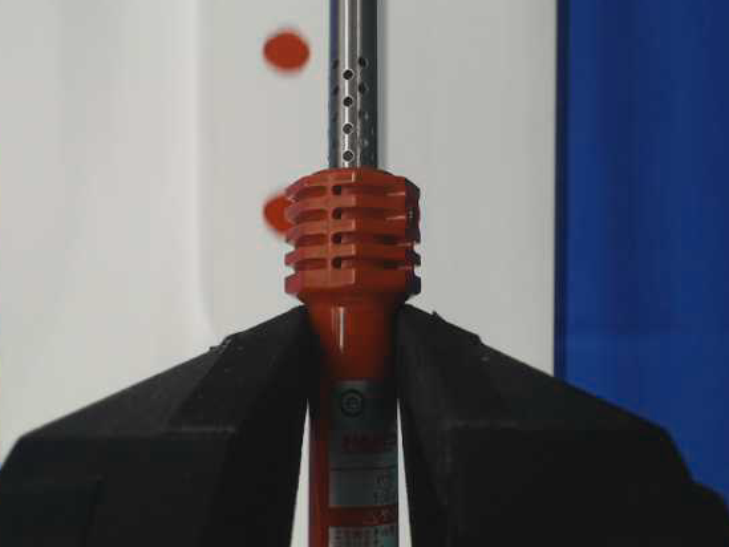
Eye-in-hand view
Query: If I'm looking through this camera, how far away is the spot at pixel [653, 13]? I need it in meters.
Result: 0.37 m, roughly.
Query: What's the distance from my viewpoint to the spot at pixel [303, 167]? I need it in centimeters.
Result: 33 cm from the camera.
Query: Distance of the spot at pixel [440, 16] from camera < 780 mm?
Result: Yes
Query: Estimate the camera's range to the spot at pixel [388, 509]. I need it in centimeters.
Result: 15 cm.
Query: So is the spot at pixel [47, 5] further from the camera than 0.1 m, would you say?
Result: Yes
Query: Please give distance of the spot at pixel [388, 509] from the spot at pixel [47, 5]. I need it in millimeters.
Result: 254 mm
